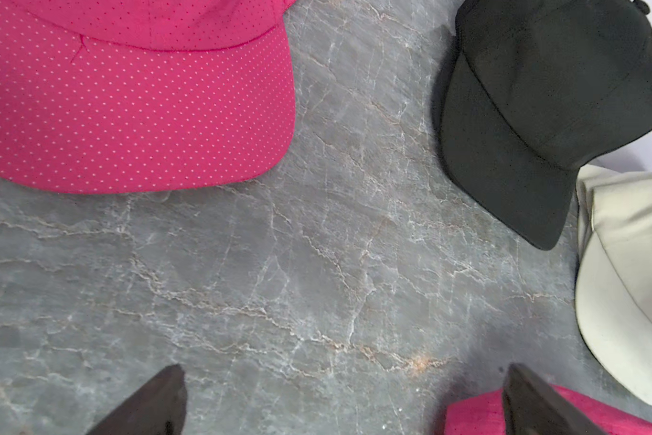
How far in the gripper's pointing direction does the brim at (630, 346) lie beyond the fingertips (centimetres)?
17.6 cm.
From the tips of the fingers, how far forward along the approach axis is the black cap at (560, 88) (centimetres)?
21.3 cm.
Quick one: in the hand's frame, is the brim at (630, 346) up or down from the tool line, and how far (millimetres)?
Down: 196 mm.
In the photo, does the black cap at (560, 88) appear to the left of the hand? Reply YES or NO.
NO.
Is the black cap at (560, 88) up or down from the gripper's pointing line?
Up.
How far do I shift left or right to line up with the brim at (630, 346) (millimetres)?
Right: 312 mm.
